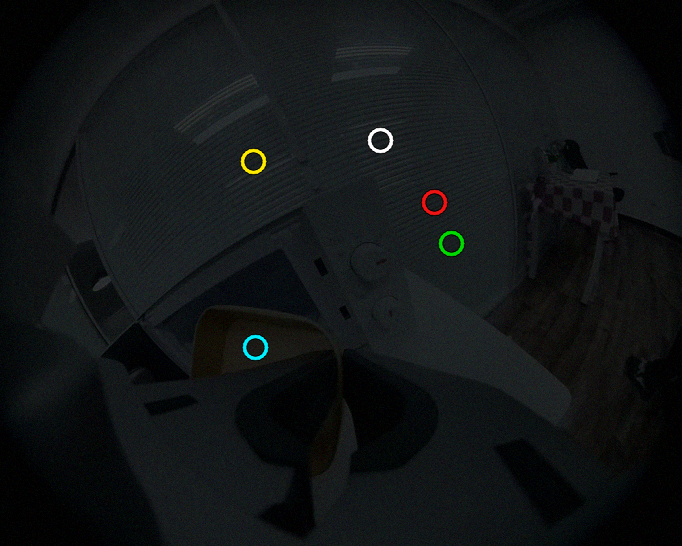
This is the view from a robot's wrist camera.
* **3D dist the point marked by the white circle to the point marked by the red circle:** 312 millimeters.
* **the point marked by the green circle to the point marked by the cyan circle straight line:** 782 millimeters.
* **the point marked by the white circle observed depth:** 463 millimeters.
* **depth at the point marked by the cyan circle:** 143 millimeters.
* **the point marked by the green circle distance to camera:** 625 millimeters.
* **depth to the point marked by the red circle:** 559 millimeters.
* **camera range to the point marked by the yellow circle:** 427 millimeters.
